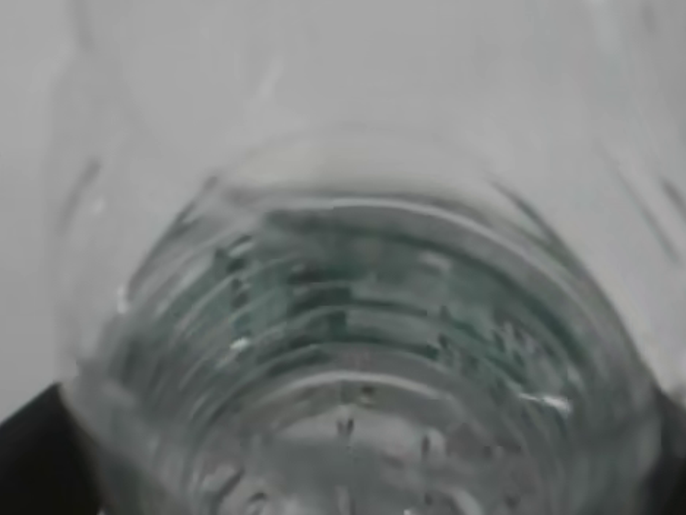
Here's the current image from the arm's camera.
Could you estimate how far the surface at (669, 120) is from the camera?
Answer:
Roughly 30.0 cm.
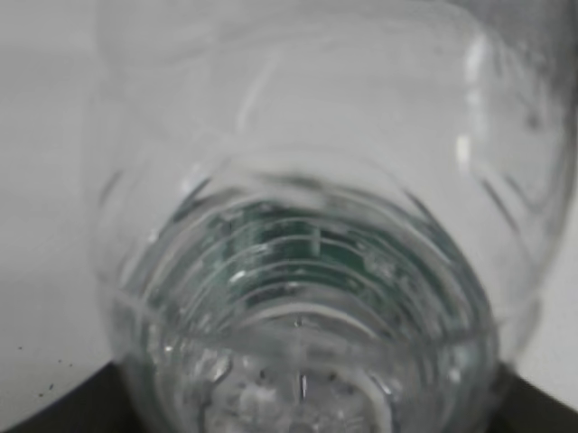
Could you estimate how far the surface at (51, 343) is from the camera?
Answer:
Roughly 15.8 cm.
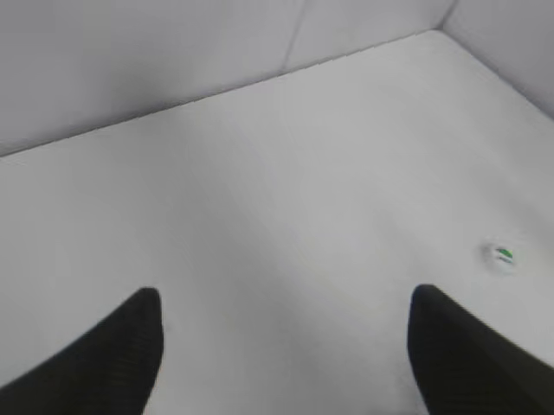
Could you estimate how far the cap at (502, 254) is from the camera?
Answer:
Roughly 44.9 cm.
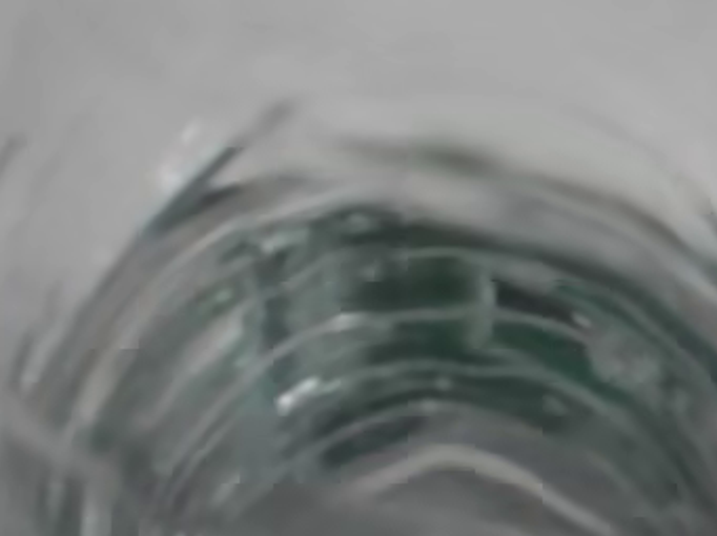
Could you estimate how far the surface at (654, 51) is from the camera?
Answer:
Roughly 27.7 cm.
